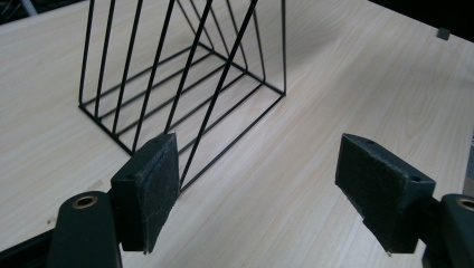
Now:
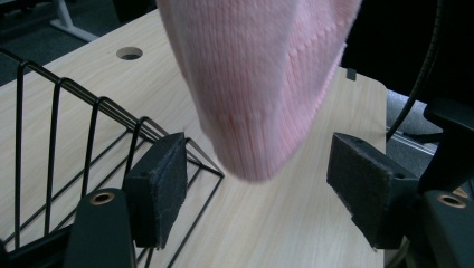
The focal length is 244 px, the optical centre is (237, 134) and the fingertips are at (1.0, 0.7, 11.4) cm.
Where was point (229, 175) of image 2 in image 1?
[292, 95]
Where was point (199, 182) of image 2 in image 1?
[259, 96]
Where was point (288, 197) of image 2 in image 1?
[352, 125]
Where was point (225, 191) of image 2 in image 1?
[285, 107]
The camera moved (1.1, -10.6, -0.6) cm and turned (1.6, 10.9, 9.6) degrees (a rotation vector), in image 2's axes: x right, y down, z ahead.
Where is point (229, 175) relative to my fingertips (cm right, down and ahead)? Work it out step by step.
In image 1: (292, 95)
Lens distortion: small
With the camera's turn undone = (292, 95) rotated by (-1.6, -10.9, -9.6) degrees = (238, 98)
Parallax in y = 98 - 175 = -77 px
Pixels from centre = 98 - 134 = -36 px
Depth = (focal length * move down - pixels from centre * move ahead) / parallax = (244 * (-10.6) - (-36) * (-0.6)) / (-77) = (-2586.4 - 21.6) / (-77) = -2608 / (-77) = 33.9 cm
Right of the camera ≈ -1.0 cm
Down from the camera ≈ 5.8 cm
Offset = (right, down, depth) - fingertips = (-1.0, 5.8, 33.9) - (1.0, 0.7, 11.4) = (-2.0, 5.1, 22.5) cm
If I closed now, would that point be between the fingertips? no
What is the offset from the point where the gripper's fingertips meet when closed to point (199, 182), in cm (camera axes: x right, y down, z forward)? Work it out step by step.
In image 1: (259, 96)
Lens distortion: small
With the camera's turn undone = (259, 96) rotated by (-1.6, -10.9, -9.6) degrees = (207, 104)
Parallax in y = 104 - 182 = -78 px
Pixels from centre = 104 - 134 = -30 px
Depth = (focal length * move down - pixels from centre * move ahead) / parallax = (244 * (-10.6) - (-30) * (-0.6)) / (-78) = (-2586.4 - 18) / (-78) = -2604.4 / (-78) = 33.4 cm
Right of the camera = (x - centre x) * depth / focal length = (199 - 237) * 33.4 / 244 = -5.2 cm
Down from the camera = (y - centre y) * depth / focal length = (182 - 134) * 33.4 / 244 = 6.6 cm
Offset = (right, down, depth) - fingertips = (-5.2, 6.6, 33.4) - (1.0, 0.7, 11.4) = (-6.2, 5.9, 22.0) cm
If I closed now, would that point be between the fingertips? no
